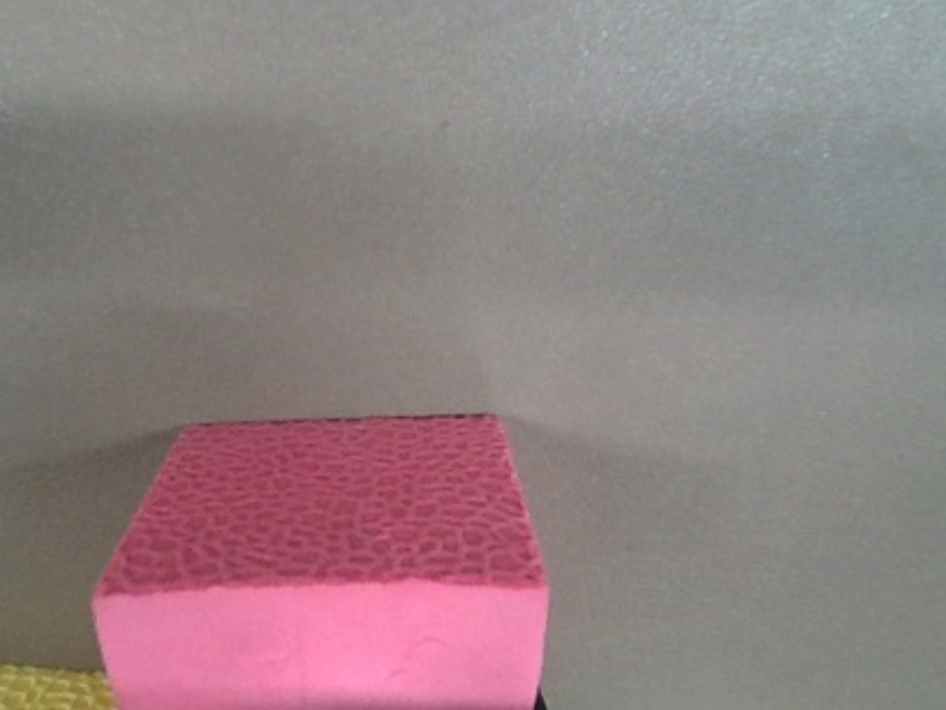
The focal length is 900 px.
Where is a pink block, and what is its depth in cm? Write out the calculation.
Location: (324, 588)
Endpoints: (107, 667), (540, 667)
Span in the image = 540 − 107 = 433 px
Actual span ≈ 5.8 cm
Distance = focal length × actual span ÷ span in the image = 900 × 5.8 ÷ 433 = 12.1 cm
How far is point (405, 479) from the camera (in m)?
0.146
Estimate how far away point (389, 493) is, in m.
0.141
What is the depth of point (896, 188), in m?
0.161
